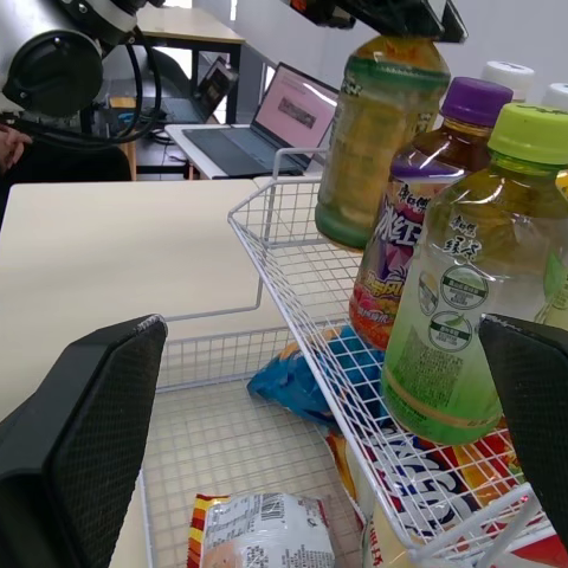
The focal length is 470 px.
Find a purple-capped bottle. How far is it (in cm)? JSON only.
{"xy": [449, 153], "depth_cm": 24.5}
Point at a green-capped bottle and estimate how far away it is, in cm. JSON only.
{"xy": [502, 237], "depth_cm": 18.7}
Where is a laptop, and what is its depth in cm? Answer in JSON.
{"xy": [236, 144], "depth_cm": 136.0}
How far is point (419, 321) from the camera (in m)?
0.230
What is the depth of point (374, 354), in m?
0.321
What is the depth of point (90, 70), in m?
0.322
